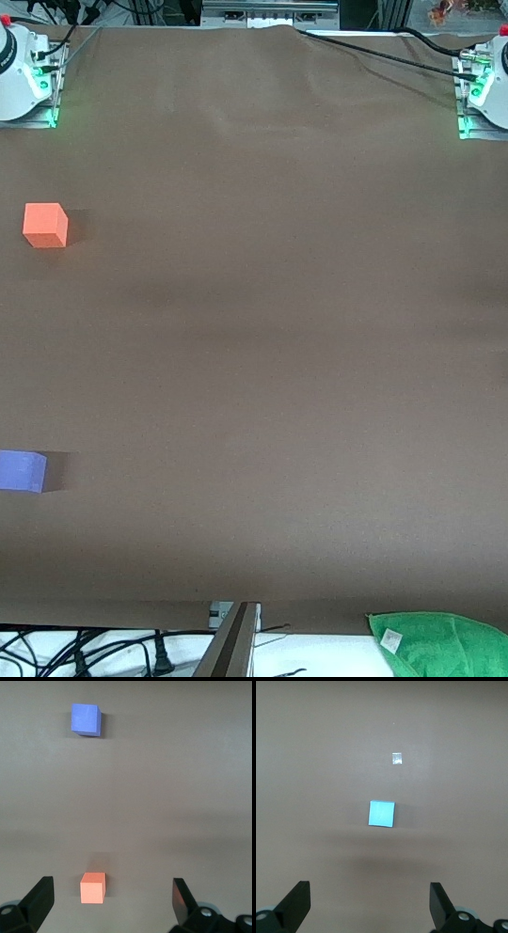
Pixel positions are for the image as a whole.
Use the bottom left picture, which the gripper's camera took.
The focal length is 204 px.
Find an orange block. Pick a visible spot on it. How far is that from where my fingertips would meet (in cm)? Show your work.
Where the fingertips would meet: at (114, 881), depth: about 16.4 cm
Orange block: at (93, 887), depth: about 55.4 cm
Ahead = object depth - fingertip depth = 55.4 - 16.4 = 39.0 cm
Right of the fingertips: about -8.5 cm
Down from the fingertips: about 15.7 cm
Distance = sqrt(ahead^2 + right^2 + down^2) = sqrt(39.0^2 + (-8.5)^2 + 15.7^2) = 42.9 cm
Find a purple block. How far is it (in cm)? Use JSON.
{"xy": [86, 719], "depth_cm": 47.1}
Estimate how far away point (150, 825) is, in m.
0.577
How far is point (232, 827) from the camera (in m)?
0.575
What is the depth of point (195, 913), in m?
0.104
